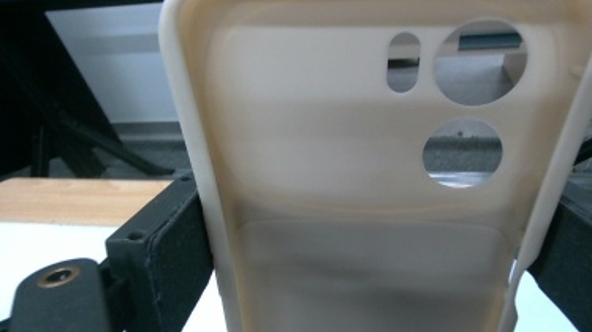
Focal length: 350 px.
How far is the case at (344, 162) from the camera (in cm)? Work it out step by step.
Physical span ≈ 7.3 cm
Edges: (192, 162), (570, 162)
Span in pixels = 570 − 192 = 378 px
Distance = focal length × physical span ÷ span in pixels = 350 × 7.3 ÷ 378 = 6.8 cm
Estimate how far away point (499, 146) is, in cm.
137.7
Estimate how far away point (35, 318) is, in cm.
5.1
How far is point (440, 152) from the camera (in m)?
1.39
